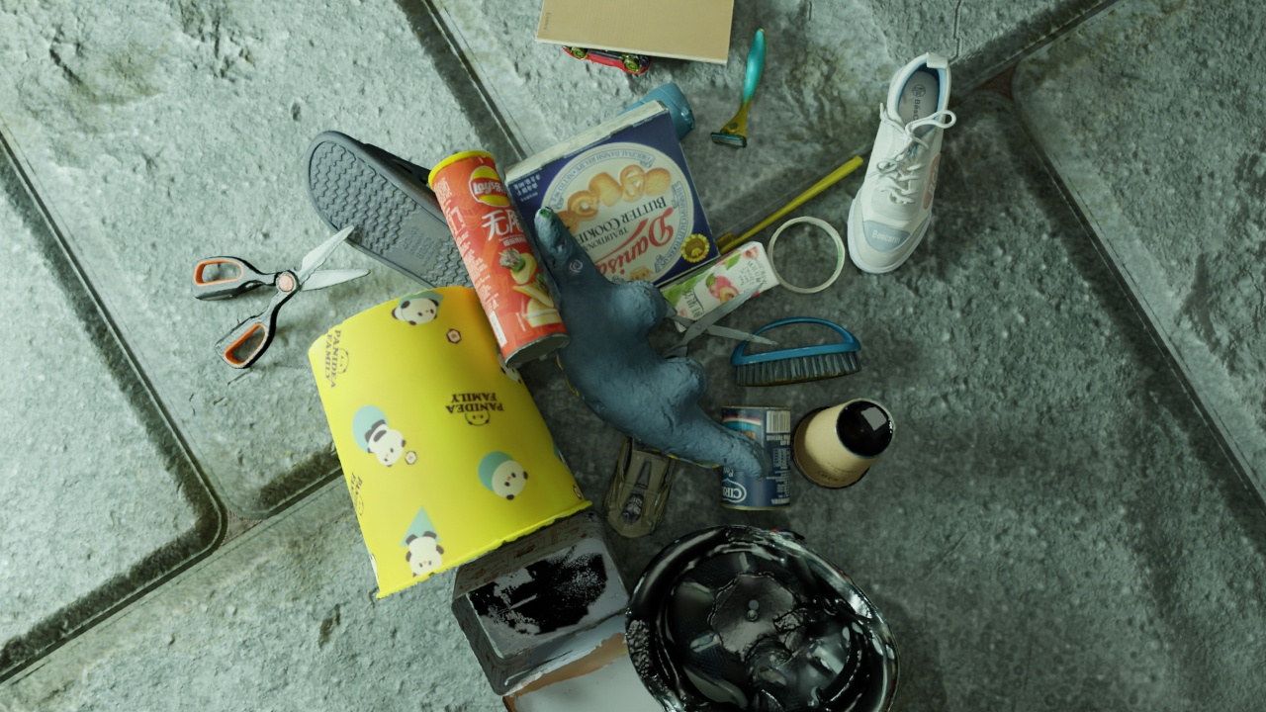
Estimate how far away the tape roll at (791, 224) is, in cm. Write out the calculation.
Edge pixels: (766, 254), (846, 254)
Real size across the line of sight: about 8.9 cm
Size in pixels = 846 - 766 = 80 px
Focal length: about 910 px
Distance from the camera = focal length * real size / size in pixels = 910 * 8.9 / 80 = 101.2 cm
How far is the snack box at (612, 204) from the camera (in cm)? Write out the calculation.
Edge pixels: (523, 219), (681, 146)
Real size across the line of sight: about 18.5 cm
Size in pixels = sqrt((681 - 523)^2 + (219 - 146)^2) = 174 px
Distance from the camera = focal length * real size / size in pixels = 910 * 18.5 / 174 = 96.8 cm
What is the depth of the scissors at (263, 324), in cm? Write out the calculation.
Edge pixels: (192, 291), (353, 229)
Real size across the line of sight: about 19.0 cm
Size in pixels = sqrt((353 - 192)^2 + (291 - 229)^2) = 173 px
Distance from the camera = focal length * real size / size in pixels = 910 * 19.0 / 173 = 99.9 cm
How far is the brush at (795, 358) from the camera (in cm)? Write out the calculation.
Edge pixels: (731, 357), (860, 342)
Real size across the line of sight: about 14.3 cm
Size in pixels = sqrt((860 - 731)^2 + (357 - 342)^2) = 130 px
Distance from the camera = focal length * real size / size in pixels = 910 * 14.3 / 130 = 100.1 cm
